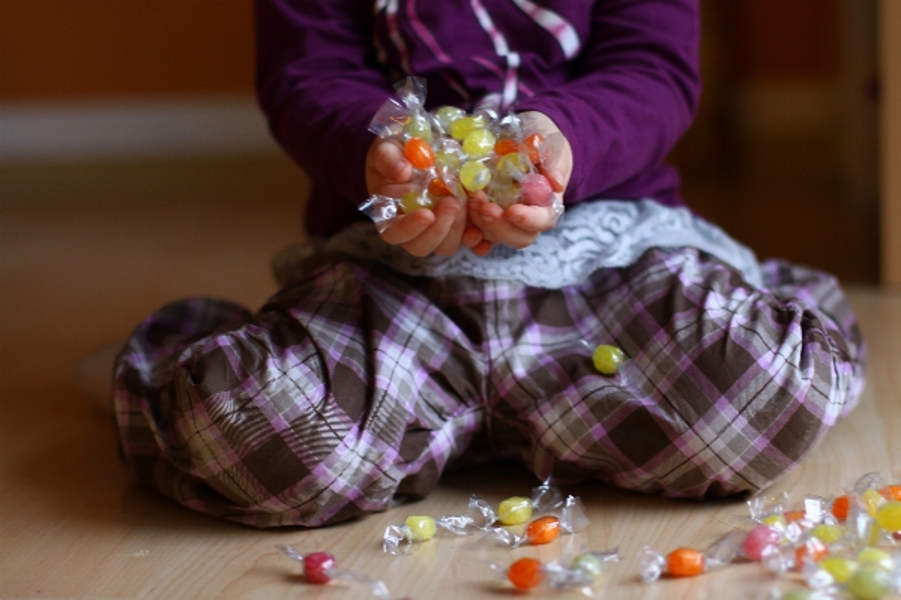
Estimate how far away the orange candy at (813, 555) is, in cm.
65.4
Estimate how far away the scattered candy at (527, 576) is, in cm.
65.5
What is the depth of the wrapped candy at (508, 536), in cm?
73.1
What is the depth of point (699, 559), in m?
0.661
